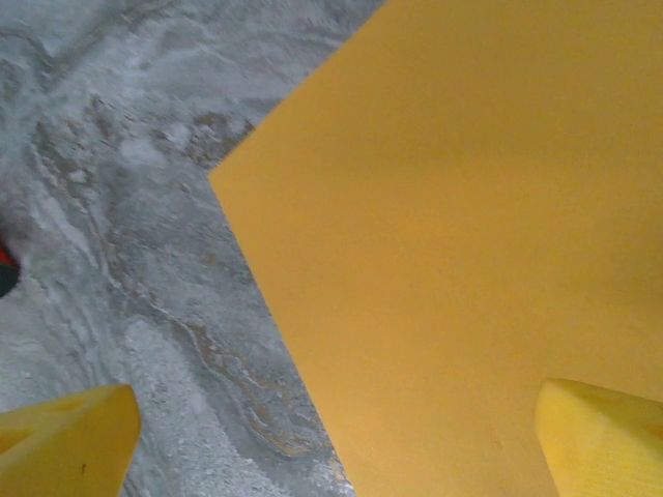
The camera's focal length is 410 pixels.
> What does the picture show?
It shows a flat orange-yellow sheet lying on a grey, stone-patterned surface, with yellow gripper fingers at the bottom corners.
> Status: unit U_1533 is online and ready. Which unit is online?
The unit online is U_1533.
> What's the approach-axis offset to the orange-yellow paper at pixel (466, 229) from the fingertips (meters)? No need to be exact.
0.06
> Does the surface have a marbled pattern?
Yes, the surface has a marbled, stone-like pattern.
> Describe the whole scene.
A plain orange-yellow sheet covers much of the right side of a grey marbled surface with brownish veins. Two yellow gripper fingertips reach in from the lower left and lower right corners. Part of a small red and black object is visible at the left edge.
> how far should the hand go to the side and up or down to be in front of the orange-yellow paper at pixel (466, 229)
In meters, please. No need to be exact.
right by 0.04 and up by 0.02
